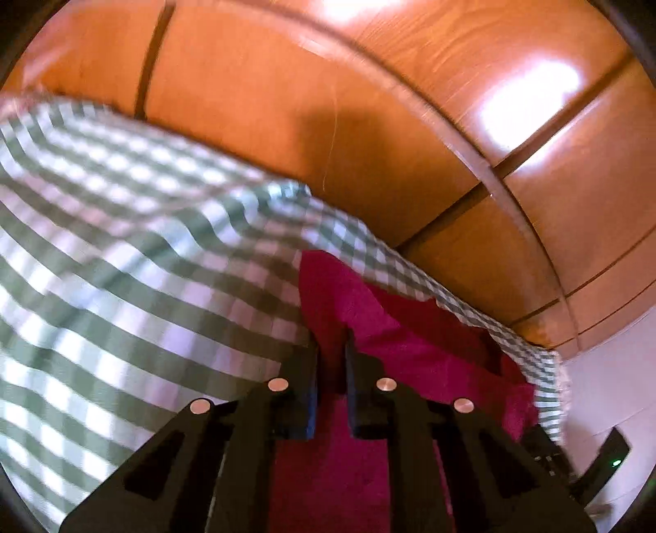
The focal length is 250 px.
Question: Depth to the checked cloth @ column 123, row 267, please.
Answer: About 10.2 cm from the camera.

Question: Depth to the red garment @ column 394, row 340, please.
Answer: About 15.7 cm from the camera.

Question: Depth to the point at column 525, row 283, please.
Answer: About 34.9 cm from the camera.

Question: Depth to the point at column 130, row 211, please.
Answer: About 11.8 cm from the camera.

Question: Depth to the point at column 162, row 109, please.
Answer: About 19.2 cm from the camera.

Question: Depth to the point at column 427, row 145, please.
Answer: About 21.2 cm from the camera.

